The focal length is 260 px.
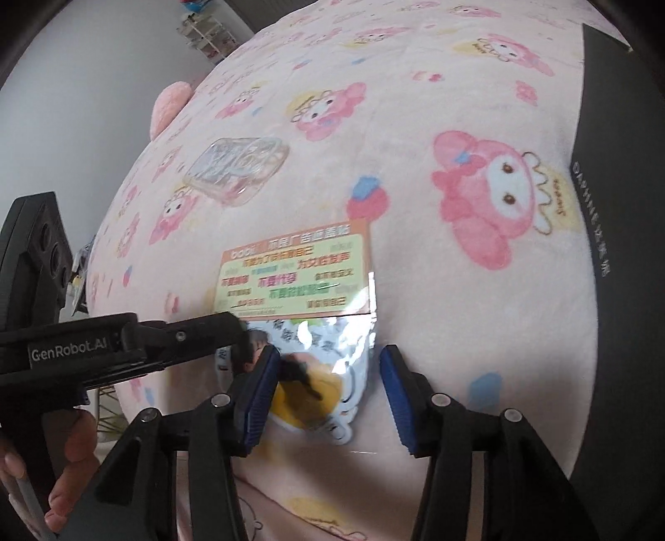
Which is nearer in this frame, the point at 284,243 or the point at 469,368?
the point at 469,368

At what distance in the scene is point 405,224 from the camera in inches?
4.78

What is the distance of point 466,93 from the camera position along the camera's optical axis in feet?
0.422

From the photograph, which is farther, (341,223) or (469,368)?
(341,223)

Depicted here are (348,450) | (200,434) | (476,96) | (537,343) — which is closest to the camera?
(200,434)

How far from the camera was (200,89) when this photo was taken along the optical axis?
62.9 centimetres

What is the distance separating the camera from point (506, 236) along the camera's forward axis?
0.317 feet

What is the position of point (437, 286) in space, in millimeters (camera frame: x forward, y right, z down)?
(105, 47, 1)

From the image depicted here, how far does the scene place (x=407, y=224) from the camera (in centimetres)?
12.1

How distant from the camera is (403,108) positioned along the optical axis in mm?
150

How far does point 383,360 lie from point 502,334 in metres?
0.052

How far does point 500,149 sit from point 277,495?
0.785 ft

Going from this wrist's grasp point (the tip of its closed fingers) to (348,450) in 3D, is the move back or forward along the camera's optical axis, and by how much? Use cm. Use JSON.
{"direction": "back", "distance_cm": 2.8}

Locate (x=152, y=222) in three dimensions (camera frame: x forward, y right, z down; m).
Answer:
(0.278, -0.238, -0.084)

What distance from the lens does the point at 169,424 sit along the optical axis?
65 mm

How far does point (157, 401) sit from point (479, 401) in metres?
0.240

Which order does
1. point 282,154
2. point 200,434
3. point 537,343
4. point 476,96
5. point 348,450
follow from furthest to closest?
point 282,154 > point 476,96 > point 348,450 > point 537,343 > point 200,434

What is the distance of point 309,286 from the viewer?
135 mm

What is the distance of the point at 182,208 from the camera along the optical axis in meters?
0.245

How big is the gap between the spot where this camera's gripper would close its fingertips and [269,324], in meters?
0.038

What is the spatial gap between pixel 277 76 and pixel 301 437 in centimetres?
44.4

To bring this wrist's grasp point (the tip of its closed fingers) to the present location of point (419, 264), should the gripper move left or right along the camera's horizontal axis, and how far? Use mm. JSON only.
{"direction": "right", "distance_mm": 40}

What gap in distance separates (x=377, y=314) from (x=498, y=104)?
16.9 centimetres

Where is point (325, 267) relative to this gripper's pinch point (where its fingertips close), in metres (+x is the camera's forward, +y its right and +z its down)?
(0.006, -0.003, -0.045)

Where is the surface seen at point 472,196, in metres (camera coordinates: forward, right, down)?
(0.109, 0.072, -0.044)

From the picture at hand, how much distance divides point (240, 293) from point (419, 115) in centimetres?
17.1

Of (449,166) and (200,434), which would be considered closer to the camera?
(200,434)
